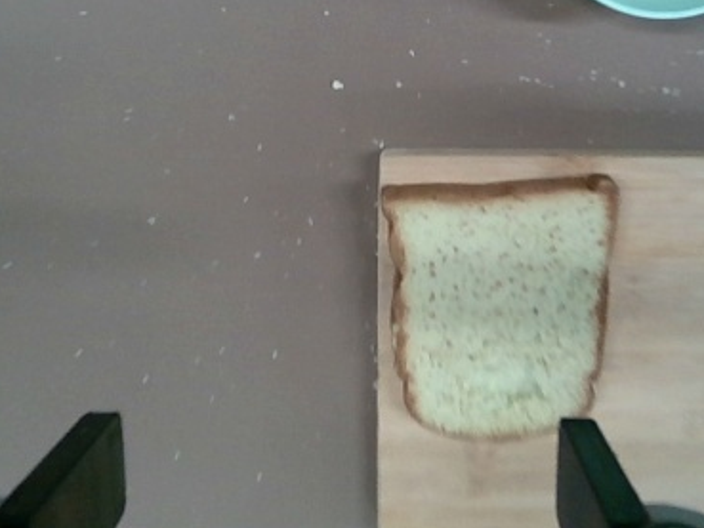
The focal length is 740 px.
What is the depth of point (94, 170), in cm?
38.1
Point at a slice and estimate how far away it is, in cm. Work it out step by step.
Location: (502, 304)
Edges: (392, 316), (605, 303)
Size in pixels = √((605 - 392)² + (316 - 303)²) = 213 px
Actual size ≈ 10.8 cm
Distance = focal length · actual size / size in pixels = 740 · 10.8 / 213 = 37.5 cm
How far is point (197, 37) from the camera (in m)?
0.363
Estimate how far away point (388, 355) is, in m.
0.403
